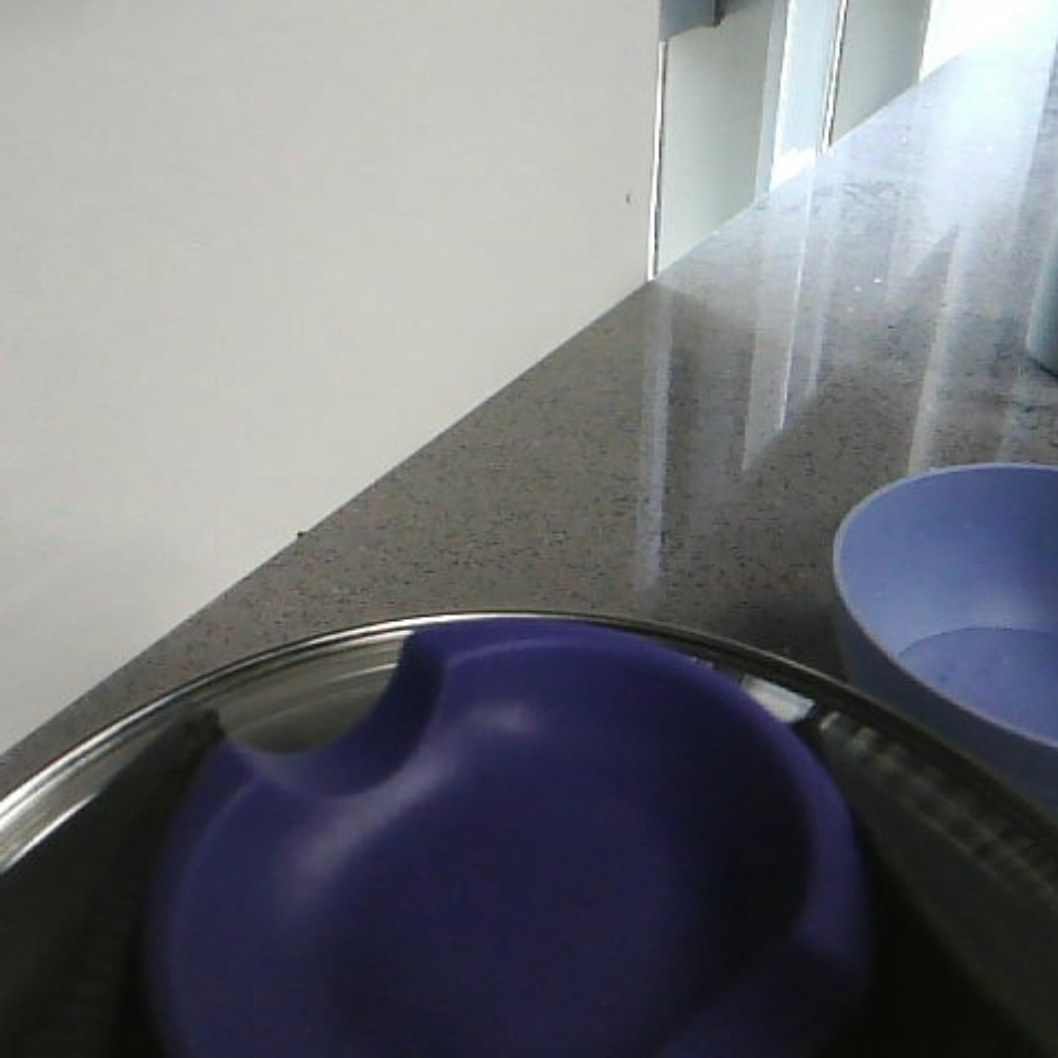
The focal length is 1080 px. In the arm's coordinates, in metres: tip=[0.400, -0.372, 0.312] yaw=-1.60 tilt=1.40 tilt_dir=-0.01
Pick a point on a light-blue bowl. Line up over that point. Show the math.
Light-blue bowl: at (1021, 600)
Where the gripper would land: (498, 793)
Gap right in the image ≈ 0.186 m
Gap up in the image ≈ 0.245 m
Image right, in the arm's axes = (cos(yaw), sin(yaw)) = (cos(-1.60), sin(-1.60)) = (-0.029, -1.000)
Image up, in the arm's axes = (-sin(yaw), cos(yaw)) = (1.000, -0.029)
Move = gap right · image right + gap up · image up = 0.186 · (-0.029, -1.000) + 0.245 · (1.000, -0.029) = (0.240, -0.193) m
Goal = tip + move = (0.400, -0.372) + (0.240, -0.193) = (0.640, -0.565) m
Length of the move = √(0.240² + (-0.193)²) = 0.308 m
Lined up to begin with (within 0.02 m)? 0.308 ≥ 0.02, so no
